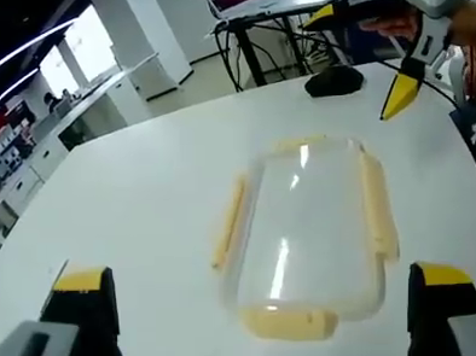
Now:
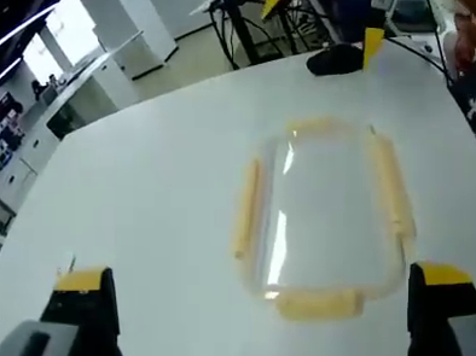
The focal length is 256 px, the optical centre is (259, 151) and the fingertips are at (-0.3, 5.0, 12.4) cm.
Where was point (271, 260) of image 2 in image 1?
[248, 272]
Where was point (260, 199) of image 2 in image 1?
[243, 213]
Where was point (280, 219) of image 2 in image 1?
[262, 232]
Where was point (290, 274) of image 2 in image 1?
[266, 288]
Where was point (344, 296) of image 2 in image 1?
[314, 315]
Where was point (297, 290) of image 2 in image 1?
[269, 305]
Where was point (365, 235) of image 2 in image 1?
[344, 254]
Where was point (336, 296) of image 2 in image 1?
[306, 314]
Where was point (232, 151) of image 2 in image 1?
[224, 167]
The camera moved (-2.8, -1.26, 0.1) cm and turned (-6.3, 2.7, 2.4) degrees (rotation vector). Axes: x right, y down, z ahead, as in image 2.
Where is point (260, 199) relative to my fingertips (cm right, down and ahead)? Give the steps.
Match in image 1: (243, 213)
Lens distortion: small
Corrected for the turn = (243, 213) rotated by (6.3, -2.7, -2.4) degrees = (233, 185)
Parallax in x = 233 − 260 = -27 px
Pixels from centre = 233 − 259 = -26 px
Depth = (focal length × move right − pixels from centre × move ahead) / parallax = (256 × (-2.8) − (-26) × 0.1) / (-27) = (-716.8 − (-2.6)) / (-27) = -714.2 / (-27) = 26.5 cm
Right of the camera = (x − centre x) × depth / focal length = (260 − 259) × 26.5 / 256 = 0.1 cm
Down from the camera = (y − centre y) × depth / focal length = (199 − 151) × 26.5 / 256 = 5.0 cm
From the fingertips = (right, down, depth) − fingertips = (0.1, 5.0, 26.5) − (-0.3, 5.0, 12.4) = (0.4, 0.0, 14.1) cm
Between the fingers? no
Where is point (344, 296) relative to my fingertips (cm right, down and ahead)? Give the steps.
Match in image 1: (314, 315)
Lens distortion: too large to triangulate
Estimated depth ≈ 16.1 cm
Right of the camera ≈ 6.4 cm
Down from the camera ≈ 10.8 cm
From the fingertips = (right, down, depth) − fingertips = (6.4, 10.8, 16.1) − (-0.3, 5.0, 12.4) = (6.7, 5.8, 3.7) cm
Between the fingers? no
